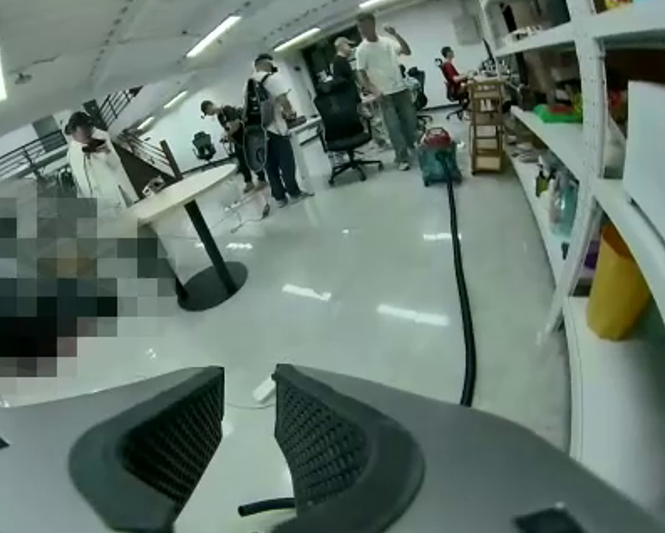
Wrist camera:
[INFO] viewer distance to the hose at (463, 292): 1.25 meters
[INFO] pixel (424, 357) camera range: 1.04 meters
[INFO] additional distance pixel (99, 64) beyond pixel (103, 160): 0.83 meters
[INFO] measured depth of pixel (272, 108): 2.25 meters
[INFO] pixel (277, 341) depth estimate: 1.24 meters
